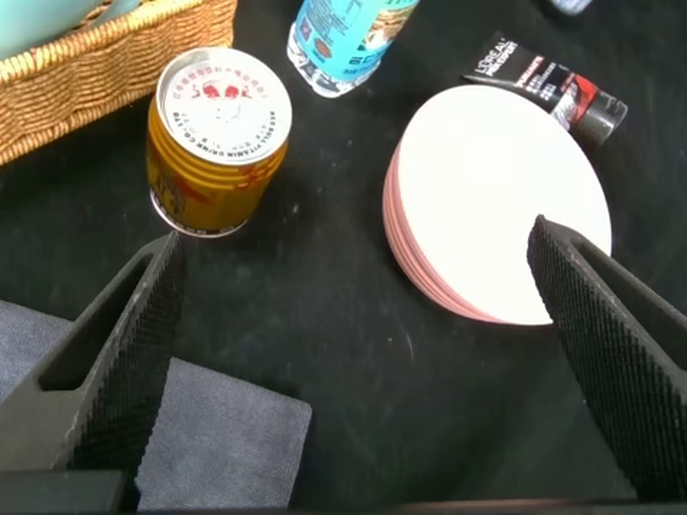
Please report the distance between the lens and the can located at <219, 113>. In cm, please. ~19.4 cm
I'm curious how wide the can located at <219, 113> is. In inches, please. ~2.4 in
